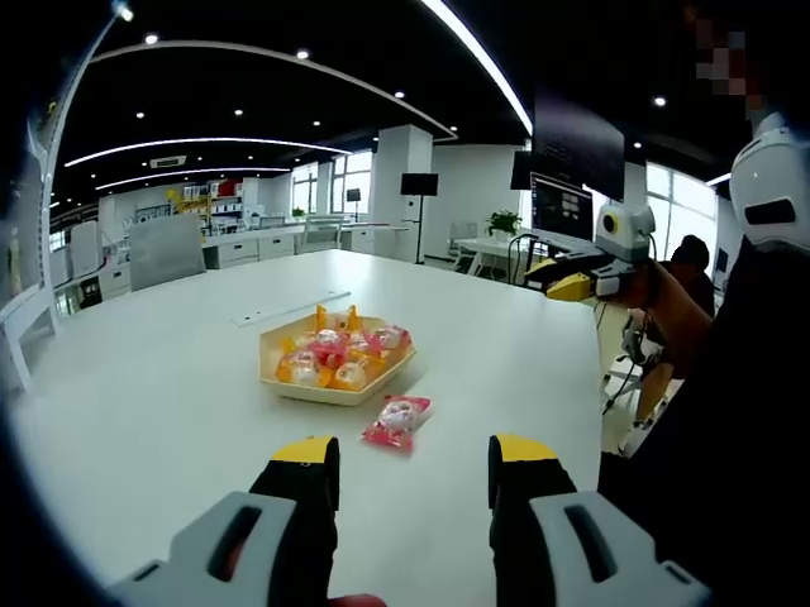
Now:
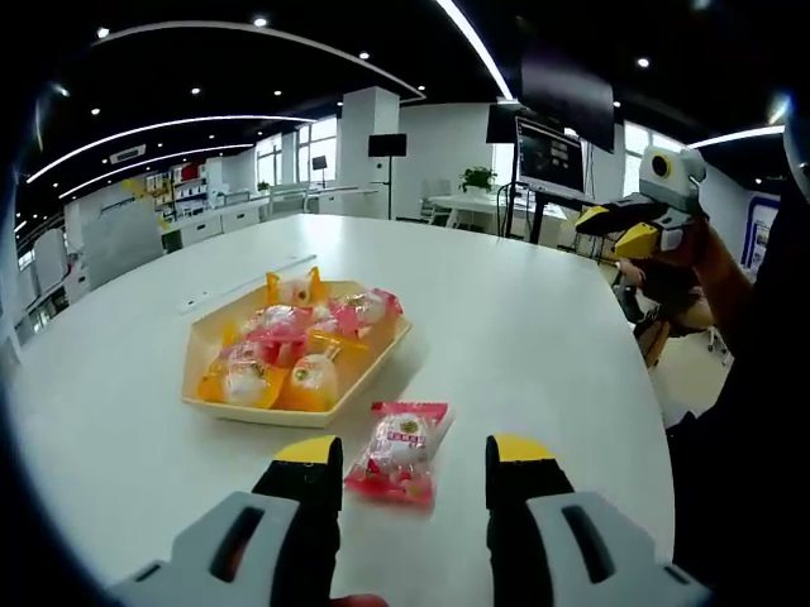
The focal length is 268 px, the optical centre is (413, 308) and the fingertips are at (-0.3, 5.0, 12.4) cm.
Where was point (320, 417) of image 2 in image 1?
[354, 395]
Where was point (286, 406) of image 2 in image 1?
[334, 388]
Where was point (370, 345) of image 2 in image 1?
[387, 361]
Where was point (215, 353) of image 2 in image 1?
[279, 355]
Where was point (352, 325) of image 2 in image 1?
[377, 348]
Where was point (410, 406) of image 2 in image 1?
[408, 398]
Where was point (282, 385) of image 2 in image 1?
[330, 378]
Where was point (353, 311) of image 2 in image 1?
[378, 339]
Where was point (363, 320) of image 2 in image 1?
[385, 345]
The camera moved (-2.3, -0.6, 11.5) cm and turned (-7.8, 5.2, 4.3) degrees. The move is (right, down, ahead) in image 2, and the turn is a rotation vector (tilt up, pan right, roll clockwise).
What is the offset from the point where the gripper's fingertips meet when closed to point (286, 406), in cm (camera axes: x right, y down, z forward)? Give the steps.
Same point in image 1: (334, 388)
Lens distortion: too large to triangulate
Depth ≈ 15.1 cm
Right of the camera ≈ -8.2 cm
Down from the camera ≈ 6.3 cm
Offset = (right, down, depth) − fingertips = (-8.2, 6.3, 15.1) − (-0.3, 5.0, 12.4) = (-7.9, 1.3, 2.7) cm
Between the fingers? no
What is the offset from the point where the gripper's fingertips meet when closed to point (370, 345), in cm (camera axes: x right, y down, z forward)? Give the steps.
Same point in image 1: (387, 361)
Lens distortion: small
Corrected for the turn = (387, 361) rotated by (7.8, -5.2, -4.3) degrees = (366, 327)
Disparity in y = 327 − 345 = -18 px
Pixels from centre = 327 − 308 = 19 px
Depth = (focal length × move down − pixels from centre × move ahead) ÷ disparity = (268 × (-0.6) − 19 × 11.5) ÷ (-18) = (-160.8 − 218.5) ÷ (-18) = -379.3 ÷ (-18) = 21.1 cm
Right of the camera = (x − centre x) × depth ÷ focal length = (370 − 413) × 21.1 ÷ 268 = -3.4 cm
Down from the camera = (y − centre y) × depth ÷ focal length = (345 − 308) × 21.1 ÷ 268 = 2.9 cm
Offset = (right, down, depth) − fingertips = (-3.4, 2.9, 21.1) − (-0.3, 5.0, 12.4) = (-3.1, -2.1, 8.7) cm
Between the fingers? no
